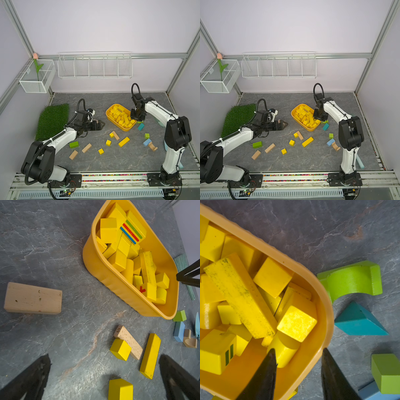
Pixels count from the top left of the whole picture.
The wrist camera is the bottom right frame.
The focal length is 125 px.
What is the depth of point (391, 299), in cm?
15.1
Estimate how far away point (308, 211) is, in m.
0.13
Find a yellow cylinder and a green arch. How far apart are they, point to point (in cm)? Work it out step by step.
Yellow cylinder: at (284, 353), depth ≈ 13.2 cm
Green arch: at (353, 279), depth ≈ 13.5 cm
Gap across the image ≈ 10.4 cm
Depth gap = 13.5 - 13.2 = 0.3 cm
Straight-line distance = √(gap across the image² + depth gap²) = √(10.4² + 0.3²) = 10.4 cm
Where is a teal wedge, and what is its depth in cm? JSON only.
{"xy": [359, 322], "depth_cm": 13.0}
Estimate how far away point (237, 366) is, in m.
0.16
